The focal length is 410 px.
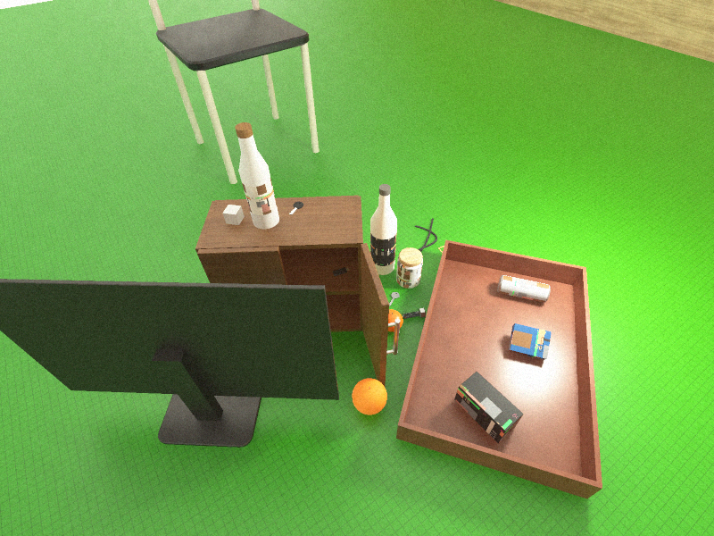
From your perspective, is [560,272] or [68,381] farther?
[560,272]

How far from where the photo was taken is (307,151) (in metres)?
1.756

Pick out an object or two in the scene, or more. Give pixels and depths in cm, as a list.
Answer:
- bottle [256,180]: 81.9 cm
- box [487,406]: 88.6 cm
- block [233,214]: 90.2 cm
- can [524,288]: 114.0 cm

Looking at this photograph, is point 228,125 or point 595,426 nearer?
point 595,426

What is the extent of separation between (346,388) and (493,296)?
1.666 ft

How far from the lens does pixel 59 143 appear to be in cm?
185.8

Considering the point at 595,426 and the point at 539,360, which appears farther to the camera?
the point at 539,360

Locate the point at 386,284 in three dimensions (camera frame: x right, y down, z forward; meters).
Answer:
(0.091, 0.050, 1.229)

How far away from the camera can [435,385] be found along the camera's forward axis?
99.8 cm

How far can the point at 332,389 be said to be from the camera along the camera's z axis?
855 millimetres

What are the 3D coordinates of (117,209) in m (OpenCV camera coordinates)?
(-0.895, -0.218, 1.513)

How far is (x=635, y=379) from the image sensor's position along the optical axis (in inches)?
39.33

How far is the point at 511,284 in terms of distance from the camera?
1.148 meters

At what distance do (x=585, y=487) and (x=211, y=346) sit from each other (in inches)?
30.25

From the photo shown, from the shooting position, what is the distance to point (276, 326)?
694mm

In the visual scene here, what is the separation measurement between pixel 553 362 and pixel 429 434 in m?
0.411

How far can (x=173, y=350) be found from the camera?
0.763 meters

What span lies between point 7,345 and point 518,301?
1.434 m
